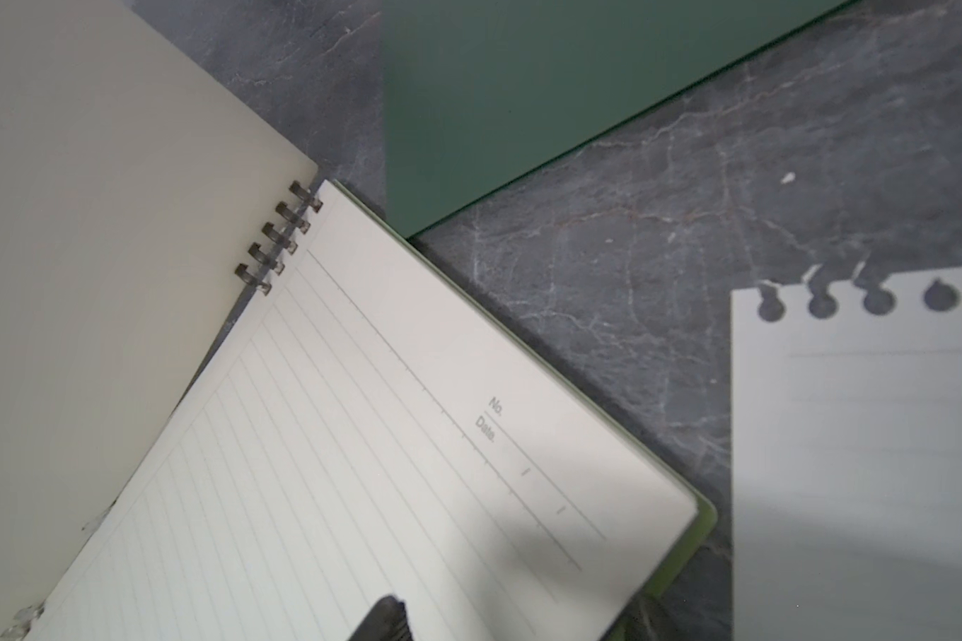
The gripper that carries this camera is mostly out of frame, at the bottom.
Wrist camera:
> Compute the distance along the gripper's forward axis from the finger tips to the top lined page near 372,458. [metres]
0.05m
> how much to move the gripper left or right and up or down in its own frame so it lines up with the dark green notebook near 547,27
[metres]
right: 0.01m / up: 0.11m
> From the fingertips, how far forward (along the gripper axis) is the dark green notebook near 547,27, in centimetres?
13cm
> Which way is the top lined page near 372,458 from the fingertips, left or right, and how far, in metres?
left: 0.04m
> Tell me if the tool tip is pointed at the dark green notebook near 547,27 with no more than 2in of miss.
no
